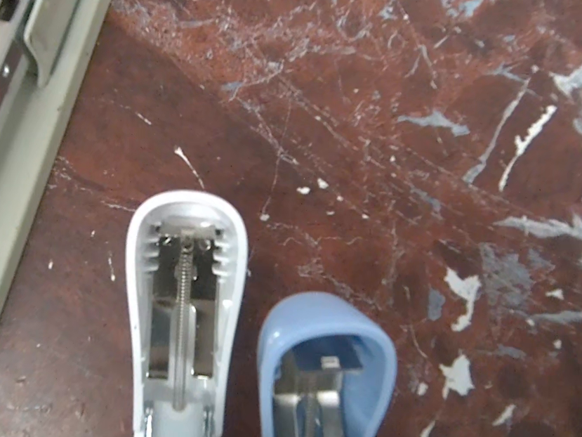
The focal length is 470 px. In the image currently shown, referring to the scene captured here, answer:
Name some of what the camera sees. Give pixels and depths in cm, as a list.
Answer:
- white stapler (187,270): 11.1 cm

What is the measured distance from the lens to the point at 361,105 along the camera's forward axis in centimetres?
16.0

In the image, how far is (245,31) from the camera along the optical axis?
15.5cm

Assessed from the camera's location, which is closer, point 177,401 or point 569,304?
point 177,401

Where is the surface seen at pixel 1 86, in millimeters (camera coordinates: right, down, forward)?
(-73, -32, 108)

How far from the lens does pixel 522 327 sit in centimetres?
16.0

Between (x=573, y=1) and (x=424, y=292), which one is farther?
(x=573, y=1)

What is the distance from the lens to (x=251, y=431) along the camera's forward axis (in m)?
0.137

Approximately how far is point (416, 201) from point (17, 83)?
0.121 metres

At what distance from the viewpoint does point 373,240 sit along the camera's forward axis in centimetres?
15.4

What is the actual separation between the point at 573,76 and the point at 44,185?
17.1 cm

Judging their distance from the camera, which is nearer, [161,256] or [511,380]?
[161,256]

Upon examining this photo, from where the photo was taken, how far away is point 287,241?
14.8 cm

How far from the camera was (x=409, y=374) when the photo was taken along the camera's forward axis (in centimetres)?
15.0

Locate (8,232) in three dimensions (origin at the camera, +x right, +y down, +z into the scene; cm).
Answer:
(-8.0, 0.4, 12.0)

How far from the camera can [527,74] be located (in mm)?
174

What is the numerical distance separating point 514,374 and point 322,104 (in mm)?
94

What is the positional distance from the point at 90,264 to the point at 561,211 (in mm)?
146
